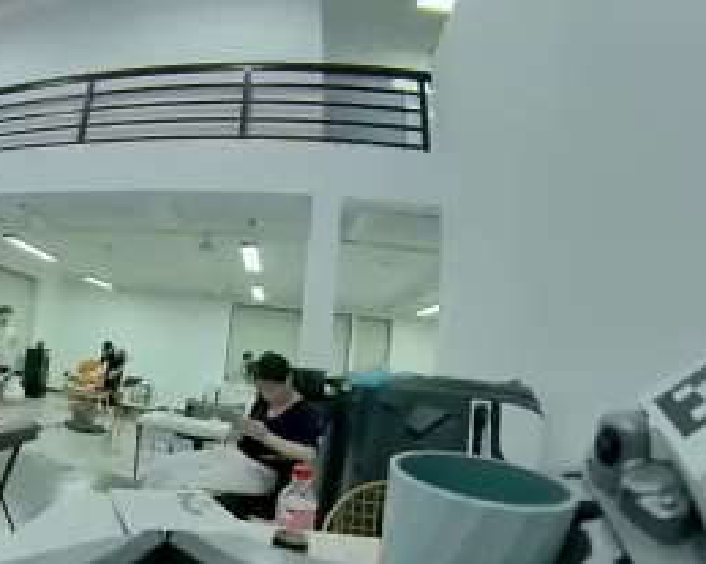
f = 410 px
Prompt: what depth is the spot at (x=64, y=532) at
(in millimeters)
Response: 447 millimeters

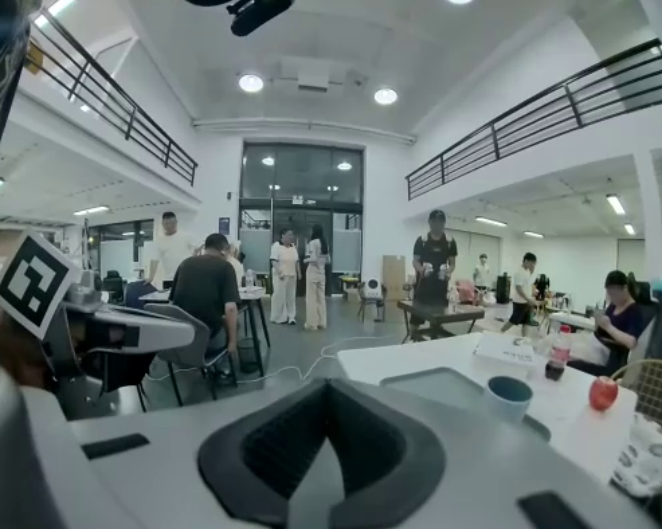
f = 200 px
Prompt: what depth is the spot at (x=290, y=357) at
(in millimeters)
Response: 2017 millimeters

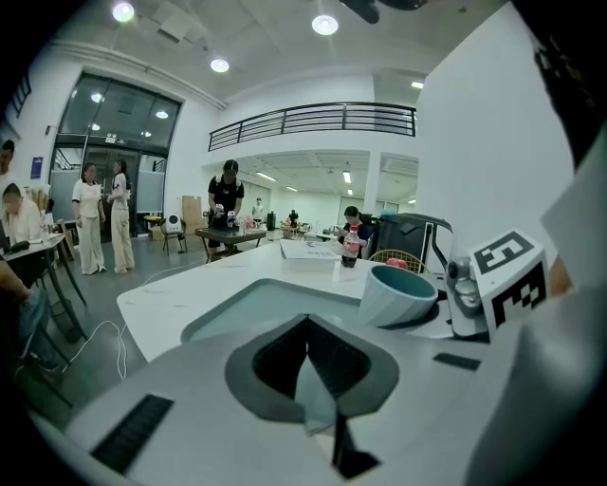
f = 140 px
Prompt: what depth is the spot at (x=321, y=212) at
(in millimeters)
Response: 5402 millimeters

